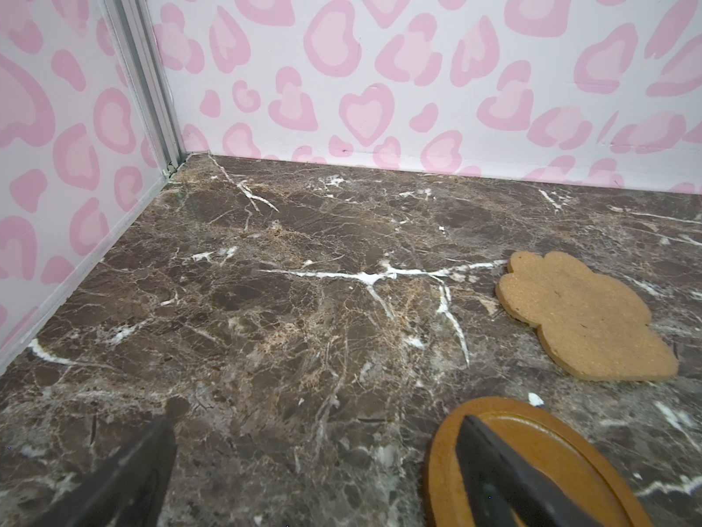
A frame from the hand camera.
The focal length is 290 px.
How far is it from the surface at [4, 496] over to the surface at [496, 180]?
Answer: ~52 cm
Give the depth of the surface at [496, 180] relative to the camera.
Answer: ~42 cm
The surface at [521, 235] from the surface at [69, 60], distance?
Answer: ~50 cm
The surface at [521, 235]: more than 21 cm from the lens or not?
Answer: Yes
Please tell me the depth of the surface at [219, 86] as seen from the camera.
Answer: ~38 cm
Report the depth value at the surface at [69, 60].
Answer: ~27 cm
